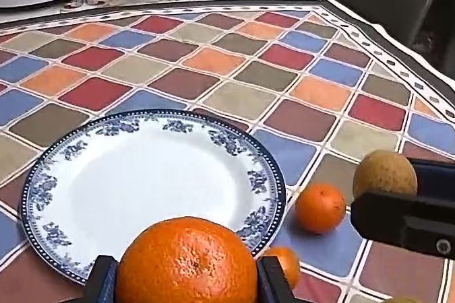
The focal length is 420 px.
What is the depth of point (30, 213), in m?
0.314
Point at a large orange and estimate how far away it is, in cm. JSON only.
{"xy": [185, 277], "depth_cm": 10.0}
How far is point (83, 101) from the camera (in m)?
0.472
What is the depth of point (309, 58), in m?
0.579
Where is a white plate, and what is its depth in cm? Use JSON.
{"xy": [121, 174], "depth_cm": 36.7}
